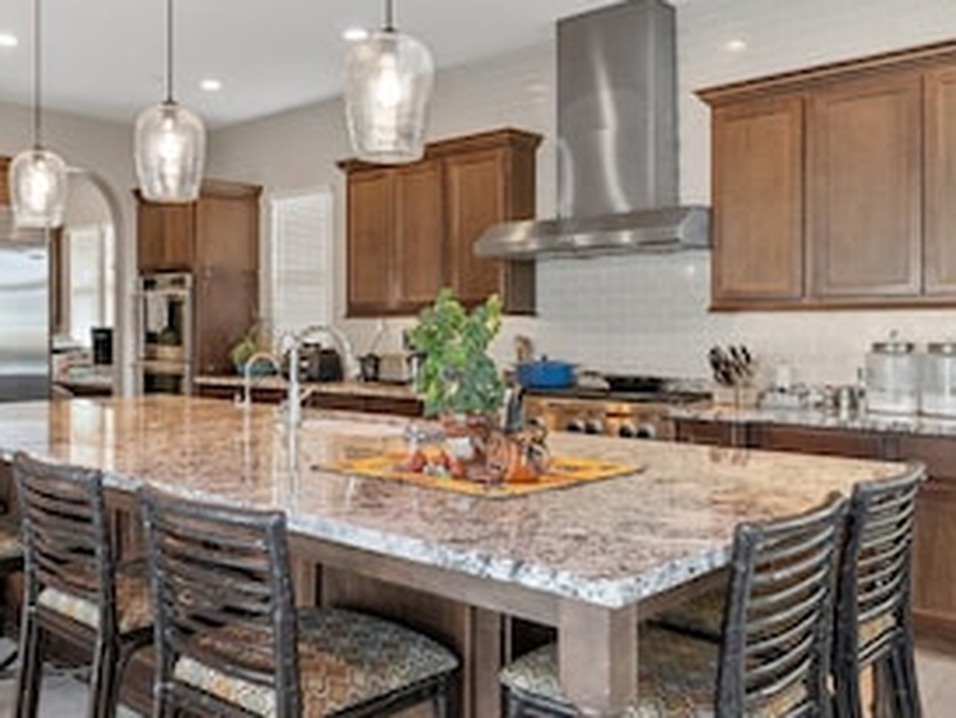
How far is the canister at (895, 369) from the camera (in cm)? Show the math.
Edge pixels: (892, 330), (891, 418)
Actual size ≈ 38.8 cm
Apparent size = √((892 - 891)² + (418 - 330)²) = 88 px
Focal length ≈ 970 px
Distance from the camera = focal length × actual size / apparent size = 970 × 38.8 / 88 = 427.7 cm
